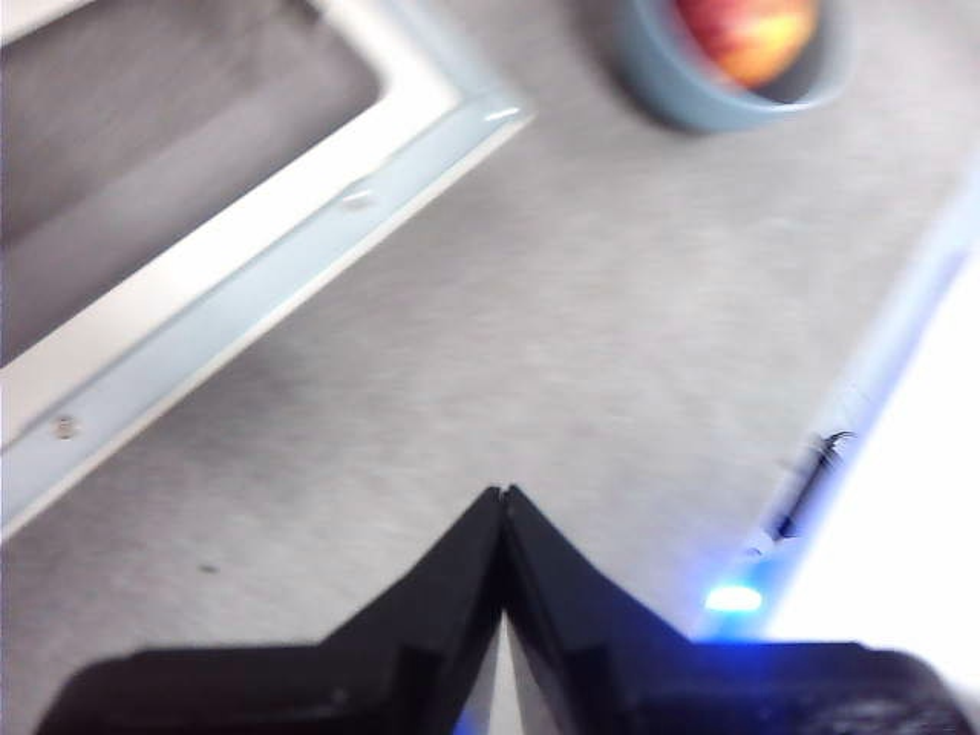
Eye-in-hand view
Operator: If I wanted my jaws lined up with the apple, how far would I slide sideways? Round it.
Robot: 12cm right
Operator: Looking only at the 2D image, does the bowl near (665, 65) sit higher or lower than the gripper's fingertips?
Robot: higher
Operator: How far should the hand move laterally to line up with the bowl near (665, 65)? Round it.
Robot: 8cm right
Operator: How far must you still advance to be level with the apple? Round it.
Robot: roughly 27cm
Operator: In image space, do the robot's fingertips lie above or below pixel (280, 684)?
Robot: above
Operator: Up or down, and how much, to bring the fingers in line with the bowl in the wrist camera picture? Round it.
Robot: 9cm up
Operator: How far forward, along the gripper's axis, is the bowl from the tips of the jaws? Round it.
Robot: roughly 26cm
